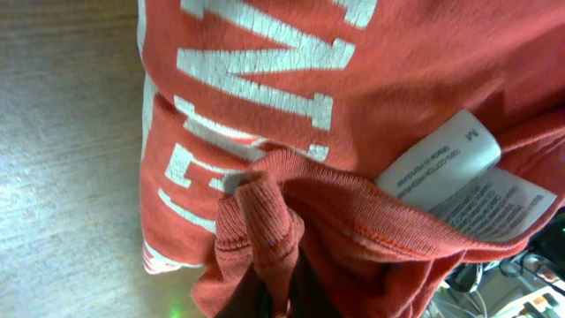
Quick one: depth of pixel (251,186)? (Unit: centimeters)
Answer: 7.9 centimeters
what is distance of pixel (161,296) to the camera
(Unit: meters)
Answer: 0.196 meters
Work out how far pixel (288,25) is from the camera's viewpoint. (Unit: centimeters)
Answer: 6.0 centimeters
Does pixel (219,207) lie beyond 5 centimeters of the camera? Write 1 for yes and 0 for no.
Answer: 1
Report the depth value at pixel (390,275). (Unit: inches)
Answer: 4.1 inches
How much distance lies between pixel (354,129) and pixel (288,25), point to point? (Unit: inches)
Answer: 1.3 inches
